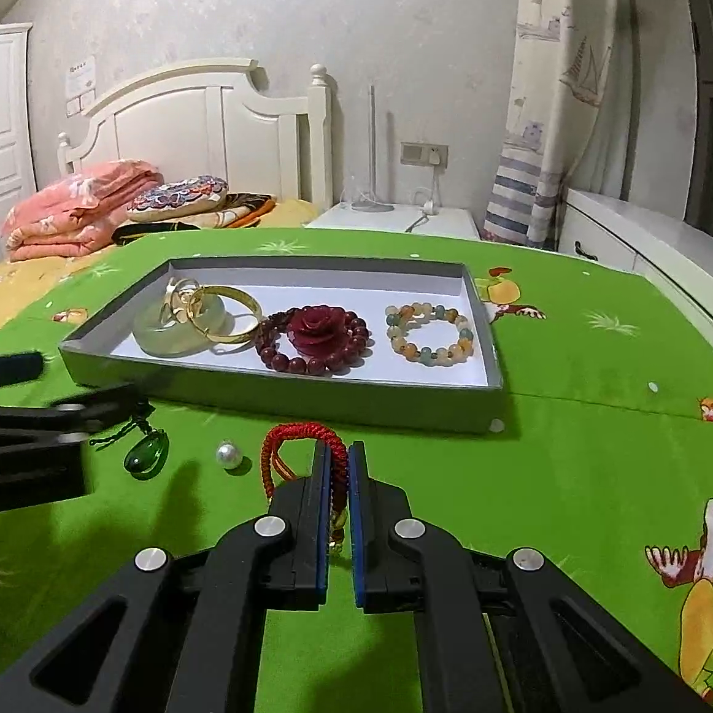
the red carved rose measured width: 40mm
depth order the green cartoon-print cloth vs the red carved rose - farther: The red carved rose
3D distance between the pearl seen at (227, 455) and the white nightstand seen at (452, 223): 1143mm
